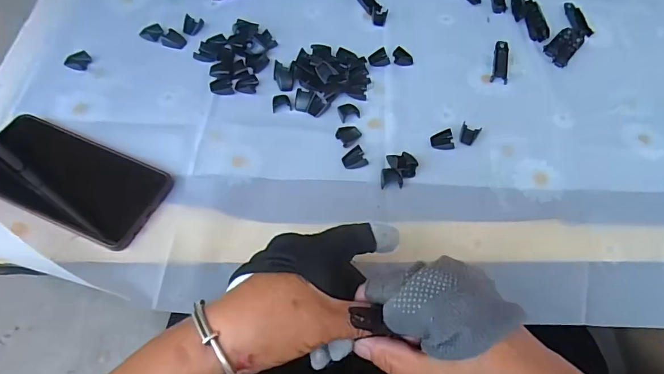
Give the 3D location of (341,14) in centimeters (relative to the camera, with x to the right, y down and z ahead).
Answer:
(1.2, -21.1, 52.4)

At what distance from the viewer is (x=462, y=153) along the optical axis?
42.2cm

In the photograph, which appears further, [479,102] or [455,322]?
[479,102]

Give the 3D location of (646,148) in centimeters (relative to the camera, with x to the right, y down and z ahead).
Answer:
(33.0, -4.0, 43.3)

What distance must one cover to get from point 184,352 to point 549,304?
0.975ft

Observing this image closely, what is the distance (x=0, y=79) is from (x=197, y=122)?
209 mm

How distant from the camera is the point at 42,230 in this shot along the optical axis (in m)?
0.37

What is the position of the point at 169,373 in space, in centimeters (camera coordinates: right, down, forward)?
(-8.6, 9.9, 24.3)

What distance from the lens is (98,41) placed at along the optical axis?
0.48 metres

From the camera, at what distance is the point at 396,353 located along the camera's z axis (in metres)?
0.27

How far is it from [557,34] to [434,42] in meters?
0.15

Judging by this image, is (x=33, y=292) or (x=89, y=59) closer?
(x=89, y=59)

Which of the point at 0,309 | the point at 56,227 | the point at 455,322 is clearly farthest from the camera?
the point at 0,309

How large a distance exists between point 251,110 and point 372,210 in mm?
163

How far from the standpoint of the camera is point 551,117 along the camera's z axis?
0.45 metres

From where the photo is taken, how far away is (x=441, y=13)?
1.750 ft

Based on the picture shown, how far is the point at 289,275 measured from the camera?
268 millimetres

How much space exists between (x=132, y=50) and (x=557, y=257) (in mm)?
478

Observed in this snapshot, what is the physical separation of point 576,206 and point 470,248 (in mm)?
111

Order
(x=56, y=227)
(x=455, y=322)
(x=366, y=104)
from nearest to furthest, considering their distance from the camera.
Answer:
(x=455, y=322)
(x=56, y=227)
(x=366, y=104)

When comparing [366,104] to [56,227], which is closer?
[56,227]

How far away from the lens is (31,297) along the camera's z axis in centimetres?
79.3

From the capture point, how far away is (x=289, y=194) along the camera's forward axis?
0.40 m
